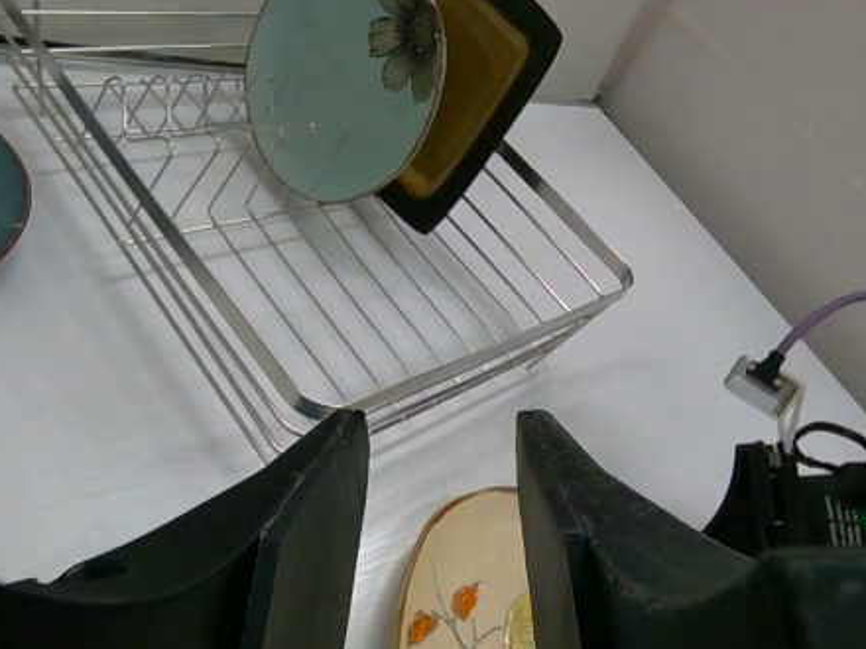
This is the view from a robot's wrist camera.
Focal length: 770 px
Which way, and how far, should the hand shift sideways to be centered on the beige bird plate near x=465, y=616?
5 millimeters right
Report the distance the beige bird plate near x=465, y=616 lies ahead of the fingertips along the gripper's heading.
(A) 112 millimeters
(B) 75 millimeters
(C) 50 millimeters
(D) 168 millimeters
B
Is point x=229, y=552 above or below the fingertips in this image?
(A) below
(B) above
A
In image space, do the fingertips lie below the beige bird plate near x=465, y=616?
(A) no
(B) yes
A
